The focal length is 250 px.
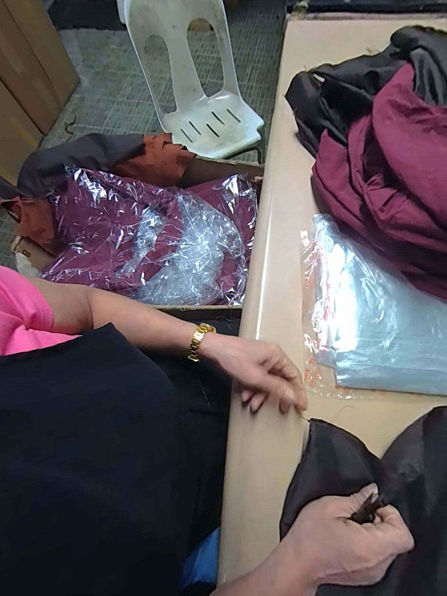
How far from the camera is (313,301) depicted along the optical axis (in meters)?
0.39

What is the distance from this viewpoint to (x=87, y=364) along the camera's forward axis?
212 millimetres

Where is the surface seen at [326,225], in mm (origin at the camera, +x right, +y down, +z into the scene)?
(180, -127, 439)

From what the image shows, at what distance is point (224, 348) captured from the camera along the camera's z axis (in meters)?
0.31

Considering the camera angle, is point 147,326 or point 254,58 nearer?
point 147,326

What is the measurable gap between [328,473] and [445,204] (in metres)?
0.34

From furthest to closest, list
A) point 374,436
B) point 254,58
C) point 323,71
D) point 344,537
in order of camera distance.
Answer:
point 254,58, point 323,71, point 374,436, point 344,537

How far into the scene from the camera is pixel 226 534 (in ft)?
0.99

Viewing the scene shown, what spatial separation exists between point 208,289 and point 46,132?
229.8 cm

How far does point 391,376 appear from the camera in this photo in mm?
351

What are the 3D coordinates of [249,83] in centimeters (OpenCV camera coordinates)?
(20.6, -168.3, 197.8)

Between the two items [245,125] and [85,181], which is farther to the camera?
[245,125]

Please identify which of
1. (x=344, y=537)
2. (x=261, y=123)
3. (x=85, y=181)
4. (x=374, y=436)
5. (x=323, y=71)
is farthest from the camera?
(x=261, y=123)

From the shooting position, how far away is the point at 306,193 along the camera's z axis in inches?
19.45

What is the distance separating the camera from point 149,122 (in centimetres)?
195.1

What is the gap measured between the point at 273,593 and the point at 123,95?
267.9 cm

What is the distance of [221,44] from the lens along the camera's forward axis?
3.540ft

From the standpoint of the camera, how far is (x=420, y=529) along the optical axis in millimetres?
286

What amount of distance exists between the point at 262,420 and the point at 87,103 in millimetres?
2541

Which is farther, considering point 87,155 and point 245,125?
point 245,125

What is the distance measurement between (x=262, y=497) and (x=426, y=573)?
18.7cm

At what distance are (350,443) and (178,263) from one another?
471 millimetres

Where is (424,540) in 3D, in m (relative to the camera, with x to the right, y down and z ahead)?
(0.226, 0.274, 0.284)
